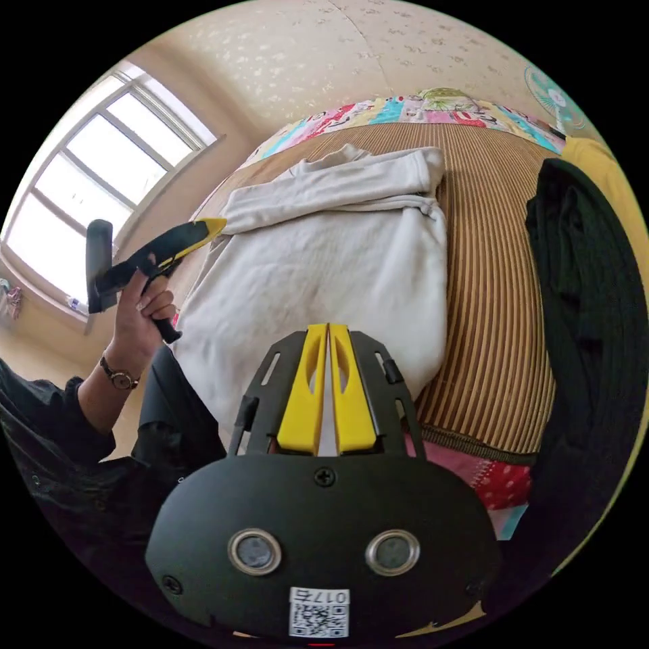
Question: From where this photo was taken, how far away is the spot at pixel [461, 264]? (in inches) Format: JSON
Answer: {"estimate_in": 8.1}

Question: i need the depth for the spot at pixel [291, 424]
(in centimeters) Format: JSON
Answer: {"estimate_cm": 6.5}

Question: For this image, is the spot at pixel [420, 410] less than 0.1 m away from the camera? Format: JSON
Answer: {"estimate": false}

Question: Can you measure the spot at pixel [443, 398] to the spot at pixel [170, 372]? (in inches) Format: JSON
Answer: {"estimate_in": 25.4}

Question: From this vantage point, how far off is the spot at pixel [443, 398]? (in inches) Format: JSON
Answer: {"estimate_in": 6.7}

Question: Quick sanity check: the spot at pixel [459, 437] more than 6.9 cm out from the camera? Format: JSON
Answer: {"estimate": true}

